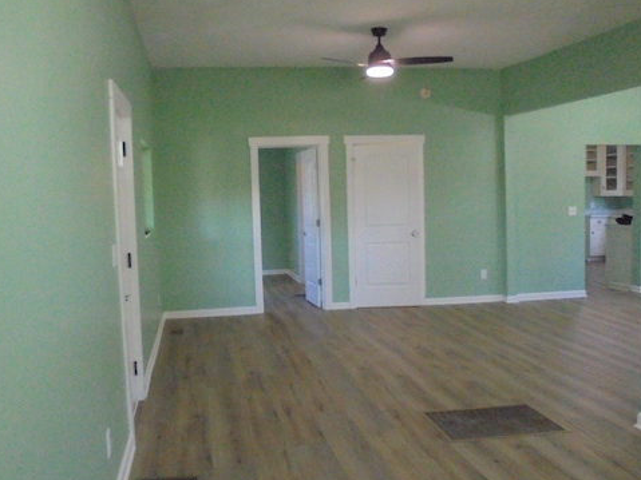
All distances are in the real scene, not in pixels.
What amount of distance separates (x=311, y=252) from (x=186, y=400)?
3.81 meters

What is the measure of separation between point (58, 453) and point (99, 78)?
5.96 feet

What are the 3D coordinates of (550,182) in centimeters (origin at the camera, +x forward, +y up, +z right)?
(760, 72, 289)

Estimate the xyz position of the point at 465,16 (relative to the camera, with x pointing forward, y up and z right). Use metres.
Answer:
(5.13, 1.91, 1.23)

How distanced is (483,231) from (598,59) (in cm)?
238

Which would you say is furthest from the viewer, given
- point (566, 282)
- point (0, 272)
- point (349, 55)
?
point (566, 282)

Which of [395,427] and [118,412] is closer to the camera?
[118,412]

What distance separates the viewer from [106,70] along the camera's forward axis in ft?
9.73

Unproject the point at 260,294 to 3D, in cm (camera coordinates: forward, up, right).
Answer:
(698, -66, -72)

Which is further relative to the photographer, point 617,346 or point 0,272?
point 617,346

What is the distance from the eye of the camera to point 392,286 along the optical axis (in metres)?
7.30

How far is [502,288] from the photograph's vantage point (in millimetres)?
7562

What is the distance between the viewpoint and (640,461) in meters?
3.06

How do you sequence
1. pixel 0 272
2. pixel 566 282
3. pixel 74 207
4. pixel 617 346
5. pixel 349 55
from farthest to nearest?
pixel 566 282
pixel 349 55
pixel 617 346
pixel 74 207
pixel 0 272

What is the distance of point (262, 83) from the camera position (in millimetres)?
6851

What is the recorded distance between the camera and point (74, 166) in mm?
2065

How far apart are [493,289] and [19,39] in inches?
271

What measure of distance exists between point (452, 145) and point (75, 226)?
5.99 metres

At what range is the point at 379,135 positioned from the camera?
7165 millimetres

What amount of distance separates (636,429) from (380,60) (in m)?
3.44

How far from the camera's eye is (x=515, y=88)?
7157 mm

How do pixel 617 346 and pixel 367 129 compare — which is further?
pixel 367 129

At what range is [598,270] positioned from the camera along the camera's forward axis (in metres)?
10.6
